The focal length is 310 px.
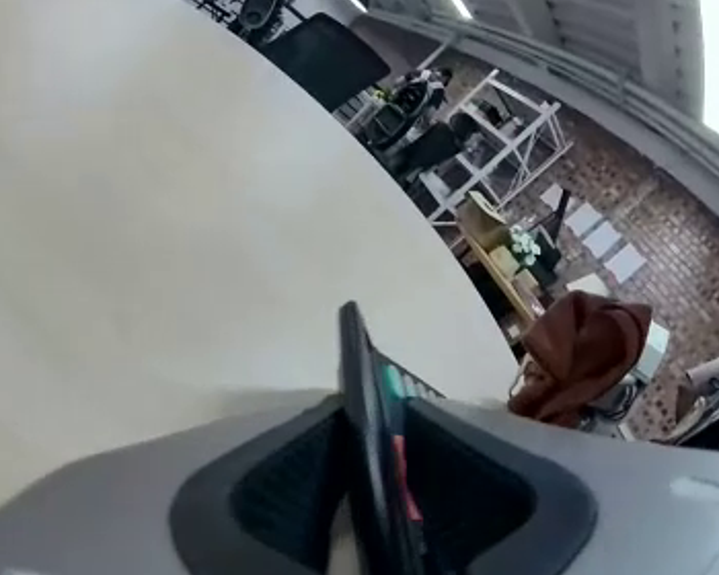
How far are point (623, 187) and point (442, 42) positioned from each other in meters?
3.187

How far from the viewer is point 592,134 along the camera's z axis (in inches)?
91.11

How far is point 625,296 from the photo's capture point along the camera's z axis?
1929mm

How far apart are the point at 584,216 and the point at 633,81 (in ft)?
4.798

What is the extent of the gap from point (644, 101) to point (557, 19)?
1.429 meters

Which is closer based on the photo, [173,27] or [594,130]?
[173,27]

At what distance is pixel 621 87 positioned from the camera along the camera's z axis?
182.7 centimetres

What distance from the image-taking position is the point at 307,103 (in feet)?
1.792

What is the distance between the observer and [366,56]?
0.984 metres

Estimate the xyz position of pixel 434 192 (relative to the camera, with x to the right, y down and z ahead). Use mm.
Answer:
(722, -914, 2817)

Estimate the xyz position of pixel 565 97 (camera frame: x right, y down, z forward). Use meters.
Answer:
(2.210, -1.975, 2.518)

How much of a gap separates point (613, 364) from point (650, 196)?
9.583 ft

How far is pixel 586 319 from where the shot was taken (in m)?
0.189

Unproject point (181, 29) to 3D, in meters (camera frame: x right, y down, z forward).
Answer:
(-0.271, -0.372, 0.328)

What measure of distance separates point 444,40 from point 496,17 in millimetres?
800

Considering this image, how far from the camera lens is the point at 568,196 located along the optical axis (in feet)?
4.486

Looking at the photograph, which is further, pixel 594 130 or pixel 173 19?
pixel 594 130

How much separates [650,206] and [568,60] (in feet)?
5.629

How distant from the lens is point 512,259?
1.127m

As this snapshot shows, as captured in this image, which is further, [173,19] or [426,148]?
[426,148]

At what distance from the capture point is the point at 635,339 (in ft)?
0.534
